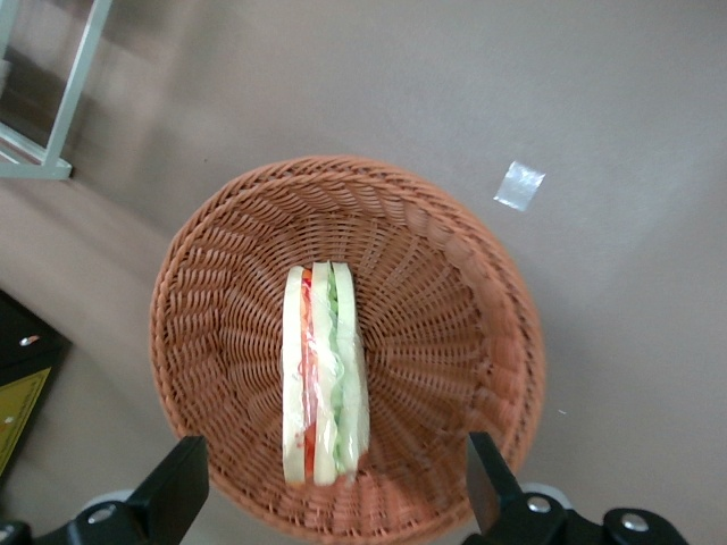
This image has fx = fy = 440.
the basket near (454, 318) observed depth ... 0.336 meters
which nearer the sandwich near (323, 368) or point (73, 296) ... The sandwich near (323, 368)
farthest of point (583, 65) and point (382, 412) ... Point (382, 412)
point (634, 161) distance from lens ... 0.308 meters
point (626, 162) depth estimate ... 0.309 meters
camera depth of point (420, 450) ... 0.358 meters
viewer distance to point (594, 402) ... 0.339 meters
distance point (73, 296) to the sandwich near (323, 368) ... 0.298 meters
